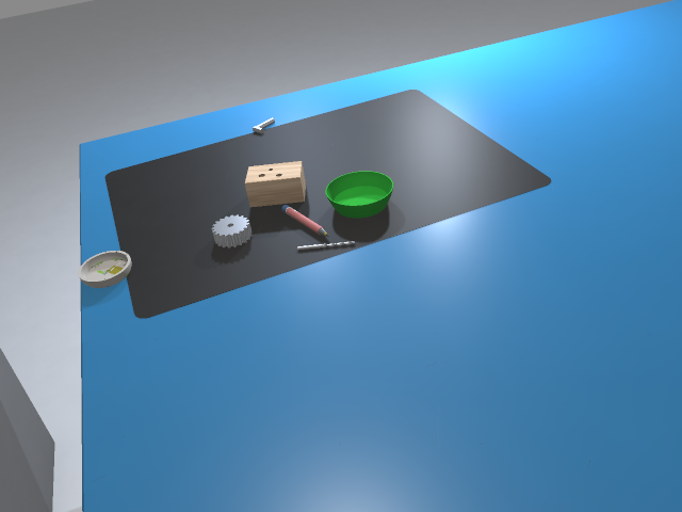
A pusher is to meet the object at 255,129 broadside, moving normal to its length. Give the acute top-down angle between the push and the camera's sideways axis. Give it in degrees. 46
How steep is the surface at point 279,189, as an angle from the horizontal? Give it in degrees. 90
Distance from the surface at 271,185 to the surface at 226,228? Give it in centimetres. 8.7
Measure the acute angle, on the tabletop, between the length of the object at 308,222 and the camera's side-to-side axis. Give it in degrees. 52
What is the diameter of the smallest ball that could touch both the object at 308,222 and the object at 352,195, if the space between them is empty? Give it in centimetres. 3.1
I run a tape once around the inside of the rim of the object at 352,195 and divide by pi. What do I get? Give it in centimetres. 7.9
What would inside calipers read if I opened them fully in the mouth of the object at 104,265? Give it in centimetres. 5.2
